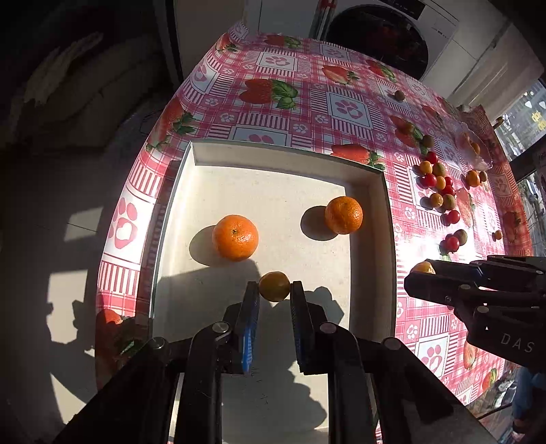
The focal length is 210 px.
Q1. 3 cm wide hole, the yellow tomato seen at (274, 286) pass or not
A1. Yes

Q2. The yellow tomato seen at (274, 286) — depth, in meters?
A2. 0.121 m

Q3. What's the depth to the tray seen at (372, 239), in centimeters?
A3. 21.8 cm

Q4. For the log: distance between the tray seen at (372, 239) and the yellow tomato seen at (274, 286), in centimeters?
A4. 14.9 cm

